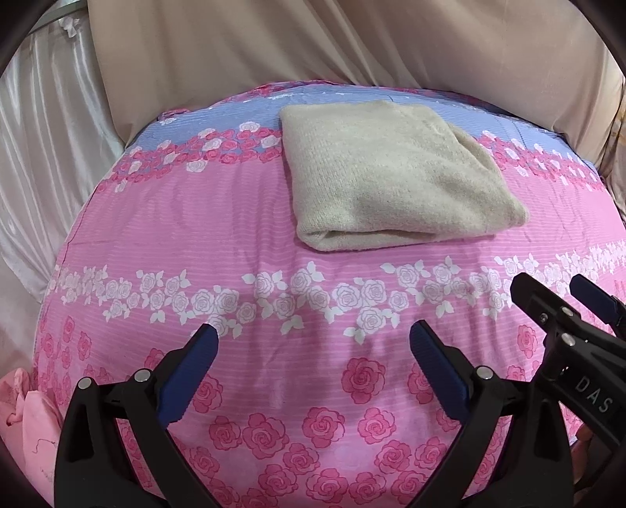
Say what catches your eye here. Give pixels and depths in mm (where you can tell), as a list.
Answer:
- pink crumpled cloth (24, 422)
- beige knitted garment (395, 176): 199 mm
- pink rose-print bed cover (235, 219): 272 mm

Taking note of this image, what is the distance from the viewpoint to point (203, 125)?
16.25 inches

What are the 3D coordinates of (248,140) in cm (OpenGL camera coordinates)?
(-10.4, 19.5, -35.9)

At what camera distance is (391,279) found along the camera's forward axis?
22.6cm

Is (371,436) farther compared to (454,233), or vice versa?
(454,233)

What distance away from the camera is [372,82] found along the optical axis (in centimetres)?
50.0

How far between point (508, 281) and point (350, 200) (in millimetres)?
213

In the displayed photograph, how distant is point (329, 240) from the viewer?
8.79 inches

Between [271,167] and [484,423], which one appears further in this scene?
[271,167]

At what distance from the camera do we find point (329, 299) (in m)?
0.216

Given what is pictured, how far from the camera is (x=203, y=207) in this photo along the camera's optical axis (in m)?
0.287

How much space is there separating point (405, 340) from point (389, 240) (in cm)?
9.7

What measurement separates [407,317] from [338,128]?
210 millimetres

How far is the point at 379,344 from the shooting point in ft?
0.642

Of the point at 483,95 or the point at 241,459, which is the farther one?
the point at 483,95

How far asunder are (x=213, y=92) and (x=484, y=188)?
0.646 m

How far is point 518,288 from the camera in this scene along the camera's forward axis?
102mm

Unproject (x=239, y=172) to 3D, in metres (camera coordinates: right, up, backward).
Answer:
(-0.102, 0.121, -0.315)
